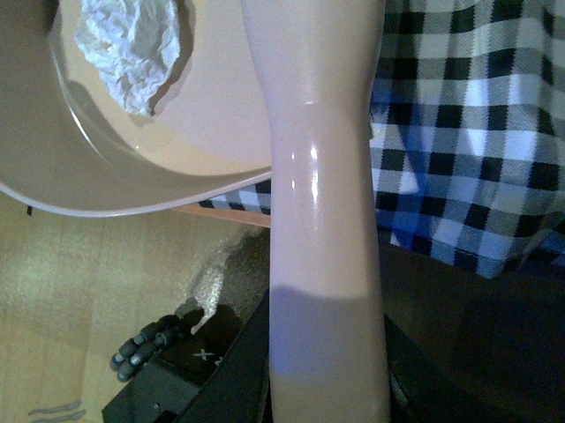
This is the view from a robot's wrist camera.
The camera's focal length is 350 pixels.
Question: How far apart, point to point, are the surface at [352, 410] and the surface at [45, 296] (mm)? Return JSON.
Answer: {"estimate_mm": 883}

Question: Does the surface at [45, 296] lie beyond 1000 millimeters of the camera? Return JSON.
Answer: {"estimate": false}

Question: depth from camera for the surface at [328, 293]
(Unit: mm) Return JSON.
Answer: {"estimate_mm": 68}

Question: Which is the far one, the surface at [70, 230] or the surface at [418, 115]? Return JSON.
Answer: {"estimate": "surface at [70, 230]"}

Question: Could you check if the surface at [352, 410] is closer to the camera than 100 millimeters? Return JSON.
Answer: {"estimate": true}

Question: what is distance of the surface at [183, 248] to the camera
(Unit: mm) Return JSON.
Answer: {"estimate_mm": 699}

